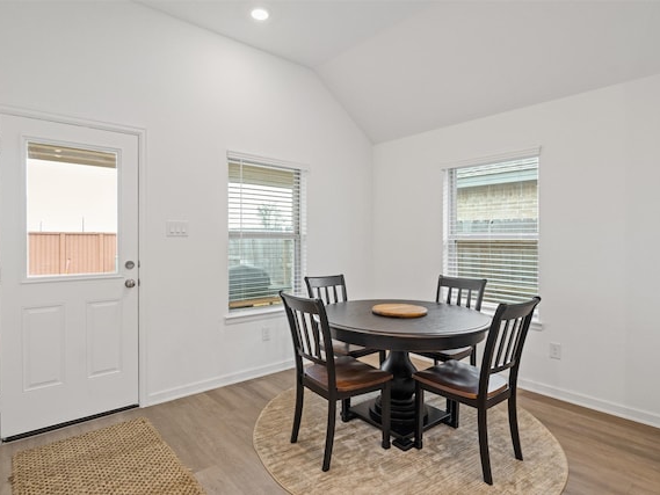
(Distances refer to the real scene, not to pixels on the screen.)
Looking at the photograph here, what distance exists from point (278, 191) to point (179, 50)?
4.73 ft

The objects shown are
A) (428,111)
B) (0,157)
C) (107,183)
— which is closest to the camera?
(0,157)

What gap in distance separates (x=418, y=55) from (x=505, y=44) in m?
0.71

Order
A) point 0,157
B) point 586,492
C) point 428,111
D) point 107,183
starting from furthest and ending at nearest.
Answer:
point 428,111, point 107,183, point 0,157, point 586,492

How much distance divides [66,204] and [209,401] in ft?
5.78

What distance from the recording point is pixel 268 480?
2.10m

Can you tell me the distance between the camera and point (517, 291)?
359 cm

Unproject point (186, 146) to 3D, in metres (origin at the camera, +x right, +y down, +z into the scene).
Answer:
(-1.16, -0.81, 3.22)

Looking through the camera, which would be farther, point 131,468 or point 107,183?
point 107,183

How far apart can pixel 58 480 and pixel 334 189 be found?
3.28 m

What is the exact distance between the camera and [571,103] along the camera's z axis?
3178 mm

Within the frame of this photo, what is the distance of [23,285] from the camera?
2.50 m

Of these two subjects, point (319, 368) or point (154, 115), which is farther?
point (154, 115)

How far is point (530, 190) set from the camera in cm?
350

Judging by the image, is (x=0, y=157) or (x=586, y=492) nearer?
(x=586, y=492)

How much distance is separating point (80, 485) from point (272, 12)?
10.9 ft

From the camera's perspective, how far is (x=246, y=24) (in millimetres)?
3275

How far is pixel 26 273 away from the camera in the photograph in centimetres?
251

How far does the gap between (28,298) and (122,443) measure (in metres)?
1.09

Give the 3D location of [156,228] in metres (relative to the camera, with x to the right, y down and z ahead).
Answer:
(-1.33, -0.14, 3.05)

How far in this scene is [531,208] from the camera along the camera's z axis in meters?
3.50

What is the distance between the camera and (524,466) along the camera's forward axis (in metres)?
2.22

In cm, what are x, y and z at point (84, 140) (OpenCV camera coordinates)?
(-169, -73, 272)
